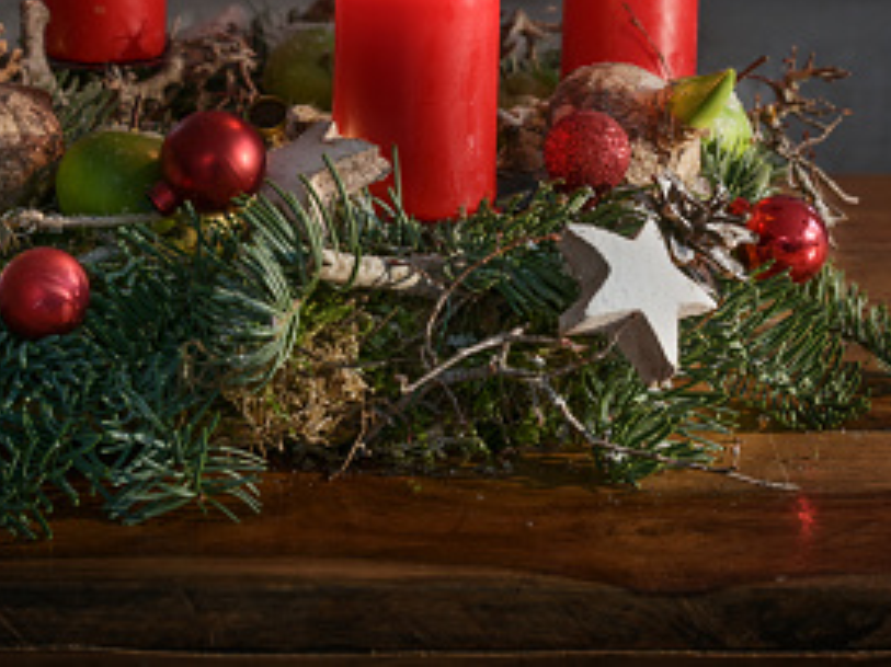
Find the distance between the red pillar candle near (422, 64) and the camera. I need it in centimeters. 101.5 cm
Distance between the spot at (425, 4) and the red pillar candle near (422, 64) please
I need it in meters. 0.024 m
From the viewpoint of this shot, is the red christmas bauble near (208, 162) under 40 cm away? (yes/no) no
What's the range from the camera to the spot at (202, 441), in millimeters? 931 mm
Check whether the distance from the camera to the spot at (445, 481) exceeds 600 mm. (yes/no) yes
